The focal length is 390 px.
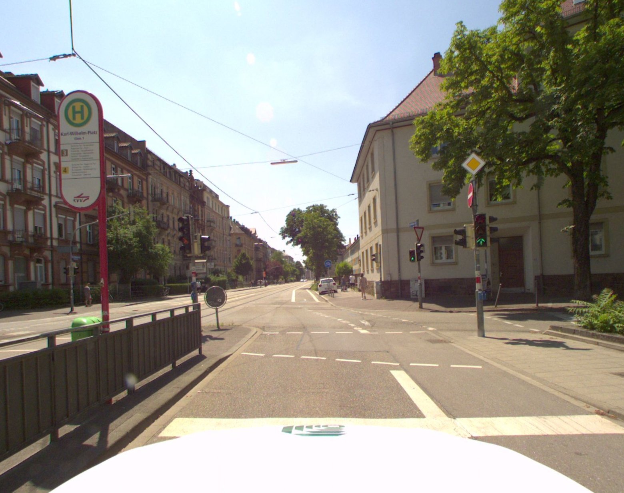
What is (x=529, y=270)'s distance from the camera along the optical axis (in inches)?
806

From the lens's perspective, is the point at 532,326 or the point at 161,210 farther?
the point at 161,210

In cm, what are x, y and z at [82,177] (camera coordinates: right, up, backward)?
(-271, 79, -462)

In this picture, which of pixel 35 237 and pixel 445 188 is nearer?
pixel 445 188

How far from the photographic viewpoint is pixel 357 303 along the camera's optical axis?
2249 centimetres

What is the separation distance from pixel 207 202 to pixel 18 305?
55253 mm

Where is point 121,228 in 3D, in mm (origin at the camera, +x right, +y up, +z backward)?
(-18225, 1561, -36970)

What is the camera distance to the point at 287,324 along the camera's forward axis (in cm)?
1250

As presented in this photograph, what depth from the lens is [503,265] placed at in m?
21.4

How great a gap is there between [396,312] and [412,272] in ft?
21.1

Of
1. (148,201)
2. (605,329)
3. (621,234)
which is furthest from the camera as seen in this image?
(148,201)

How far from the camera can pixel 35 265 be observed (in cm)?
3052

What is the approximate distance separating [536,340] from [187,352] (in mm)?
7504

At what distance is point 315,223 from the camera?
52125 mm

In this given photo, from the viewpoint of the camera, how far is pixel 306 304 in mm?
23382

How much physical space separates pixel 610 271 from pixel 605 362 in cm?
1518

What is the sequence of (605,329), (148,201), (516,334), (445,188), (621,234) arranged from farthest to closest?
1. (148,201)
2. (621,234)
3. (445,188)
4. (516,334)
5. (605,329)

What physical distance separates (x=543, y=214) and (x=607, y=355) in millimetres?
15087

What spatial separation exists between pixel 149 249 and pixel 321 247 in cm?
2234

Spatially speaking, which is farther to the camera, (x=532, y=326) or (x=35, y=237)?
(x=35, y=237)

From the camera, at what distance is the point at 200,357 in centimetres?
702

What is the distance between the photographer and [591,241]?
1593cm

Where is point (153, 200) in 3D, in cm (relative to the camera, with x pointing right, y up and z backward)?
(-2114, 588, -5209)
